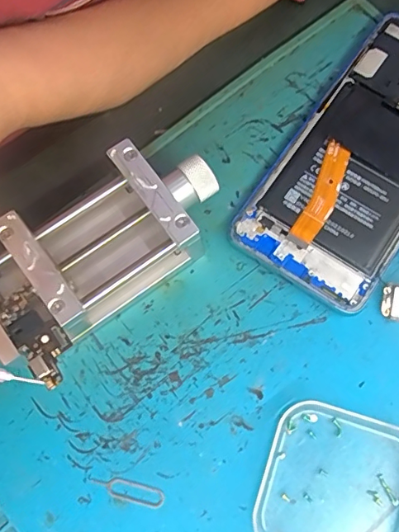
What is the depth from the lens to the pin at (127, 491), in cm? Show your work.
Opposite edges: (89, 479), (164, 499)
Actual size across the line of sight ≈ 3.4 cm
Apparent size = √((164 - 89)² + (499 - 479)²) = 78 px
Focal length ≈ 480 px
Distance = focal length × actual size / apparent size = 480 × 3.4 / 78 = 20.9 cm
